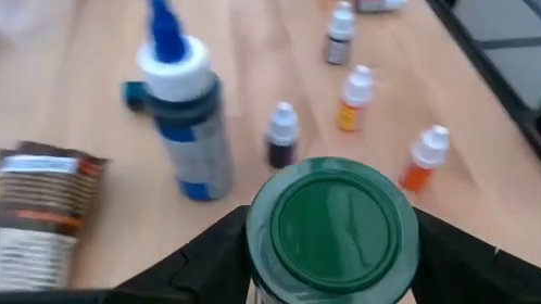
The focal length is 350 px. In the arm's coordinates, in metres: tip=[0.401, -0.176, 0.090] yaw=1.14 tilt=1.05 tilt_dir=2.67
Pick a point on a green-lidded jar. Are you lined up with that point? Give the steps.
Green-lidded jar: at (332, 229)
Where the gripper would land if lowered vertically: (328, 225)
Error right in the picture ≈ -0.002 m
Error up in the picture ≈ -0.012 m
Picture right, in the arm's axes = (cos(yaw), sin(yaw)) = (cos(1.14), sin(1.14)) = (0.418, 0.909)
Picture up, in the arm's axes = (-sin(yaw), cos(yaw)) = (-0.909, 0.418)
Move = error right × picture right + error up × picture up = -0.002 × (0.418, 0.909) + (-0.012) × (-0.909, 0.418) = (0.010, -0.007) m
Target = tip + move = (0.401, -0.176) + (0.010, -0.007) = (0.411, -0.183) m
Length of the move = √(0.010² + (-0.007)²) = 0.012 m
Lined up (within 0.02 m)? 0.012 < 0.02, so yes
